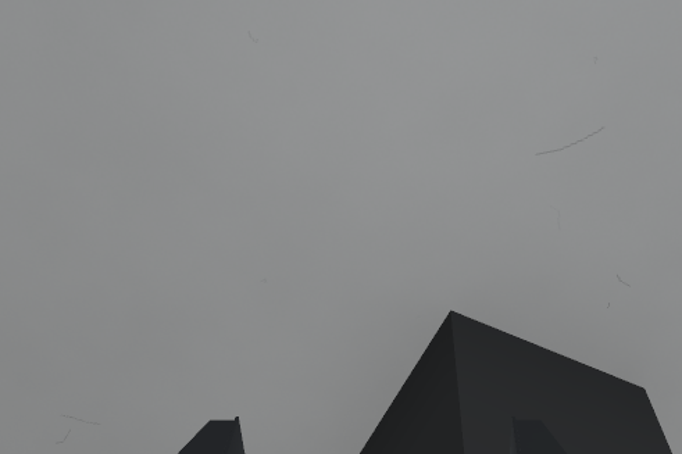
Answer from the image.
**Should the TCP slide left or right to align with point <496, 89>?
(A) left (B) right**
(B) right

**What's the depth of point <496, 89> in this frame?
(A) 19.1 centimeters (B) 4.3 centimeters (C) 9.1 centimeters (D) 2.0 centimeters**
(A) 19.1 centimeters

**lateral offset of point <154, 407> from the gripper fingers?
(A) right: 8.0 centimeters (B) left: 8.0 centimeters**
(B) left: 8.0 centimeters

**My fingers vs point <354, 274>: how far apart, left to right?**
Left: 1.2 centimeters

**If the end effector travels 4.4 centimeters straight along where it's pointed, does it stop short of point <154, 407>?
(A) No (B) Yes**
(B) Yes

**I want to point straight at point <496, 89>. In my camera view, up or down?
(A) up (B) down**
(A) up

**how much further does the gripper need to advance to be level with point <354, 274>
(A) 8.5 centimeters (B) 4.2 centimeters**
(A) 8.5 centimeters

